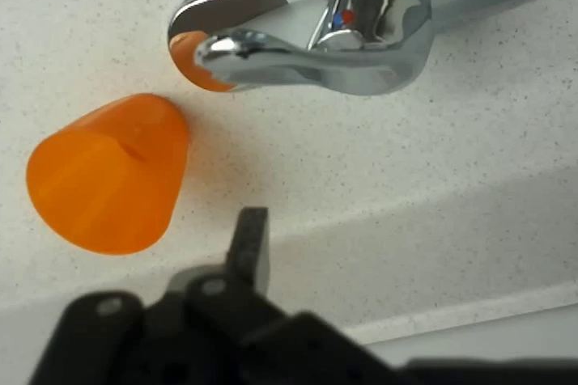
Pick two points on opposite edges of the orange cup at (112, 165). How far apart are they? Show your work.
Physical size ~ 7.5 cm
Edge pixels: (83, 116), (157, 240)
Size in the image = sqrt((157 - 83)**2 + (240 - 116)**2) = 144 px
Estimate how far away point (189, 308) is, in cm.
11.1
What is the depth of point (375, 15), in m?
0.226
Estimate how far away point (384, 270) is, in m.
0.335
